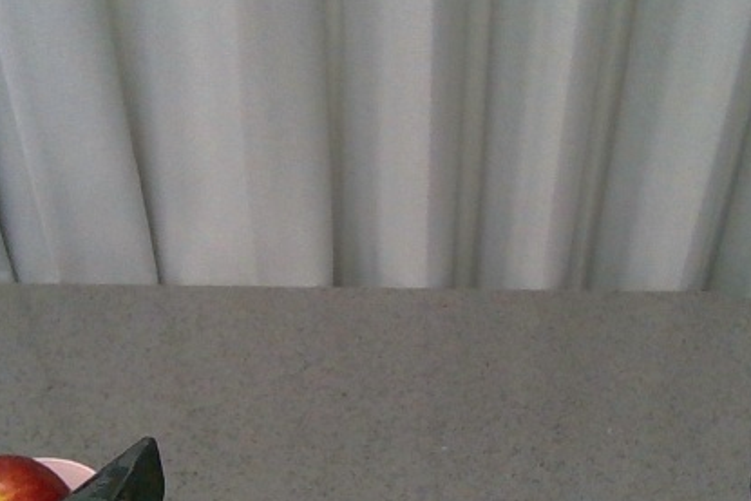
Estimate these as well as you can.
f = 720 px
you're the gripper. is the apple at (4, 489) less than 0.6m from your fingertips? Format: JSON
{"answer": true}
